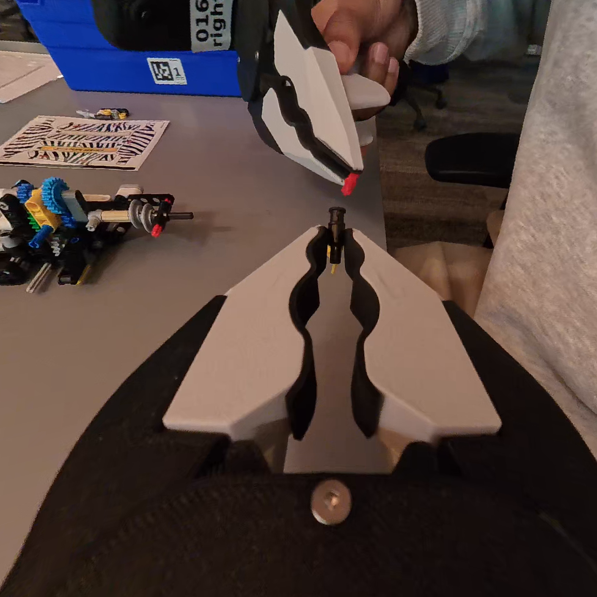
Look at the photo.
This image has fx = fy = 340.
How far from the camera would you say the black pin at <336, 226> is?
The camera is separated from the black pin at <336, 226> by 0.140 m.
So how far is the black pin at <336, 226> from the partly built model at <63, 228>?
From the black pin at <336, 226> to the partly built model at <63, 228> it is 0.207 m.
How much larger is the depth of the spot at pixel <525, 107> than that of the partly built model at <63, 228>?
In this image, the spot at pixel <525, 107> is behind the partly built model at <63, 228> by roughly 1.815 m.
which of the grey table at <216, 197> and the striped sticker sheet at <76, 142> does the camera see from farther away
Checking the grey table at <216, 197> against the striped sticker sheet at <76, 142>, the farther from the camera turns out to be the striped sticker sheet.
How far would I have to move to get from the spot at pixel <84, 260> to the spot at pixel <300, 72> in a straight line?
The actual distance between the spot at pixel <84, 260> and the spot at pixel <300, 72> is close to 0.186 m.
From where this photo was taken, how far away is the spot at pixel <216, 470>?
Along the camera's viewing axis, the spot at pixel <216, 470> is 0.065 m out.
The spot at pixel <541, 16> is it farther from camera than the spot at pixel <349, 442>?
Yes.
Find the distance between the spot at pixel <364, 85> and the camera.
Along the camera's viewing axis, the spot at pixel <364, 85> is 0.182 m out.
